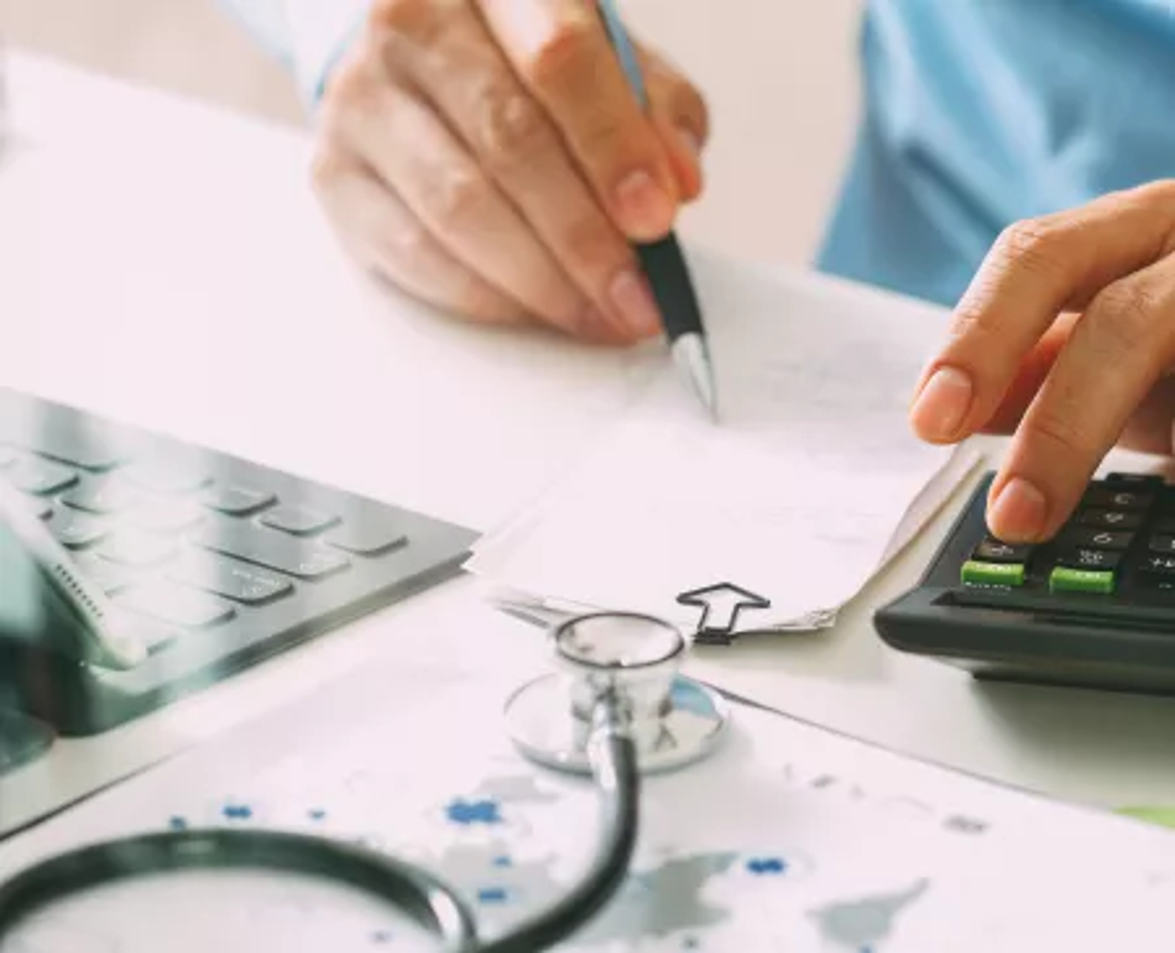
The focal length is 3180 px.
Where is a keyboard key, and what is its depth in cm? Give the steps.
Position in the image: (270, 549)
Edges: (194, 533), (345, 567)
Span in pixels = √((345 − 194)² + (567 − 533)²) = 155 px
Real span ≈ 3.6 cm
Depth = focal length × real span / span in pixels = 3180 × 3.6 / 155 = 73.9 cm
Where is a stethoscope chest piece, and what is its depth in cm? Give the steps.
Position in the image: (625, 677)
Edges: (510, 698), (724, 701)
Span in pixels = √((724 − 510)² + (701 − 698)²) = 214 px
Real span ≈ 4.5 cm
Depth = focal length × real span / span in pixels = 3180 × 4.5 / 214 = 66.9 cm
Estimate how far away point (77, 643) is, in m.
0.689
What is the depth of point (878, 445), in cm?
85.3
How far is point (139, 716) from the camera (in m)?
0.681
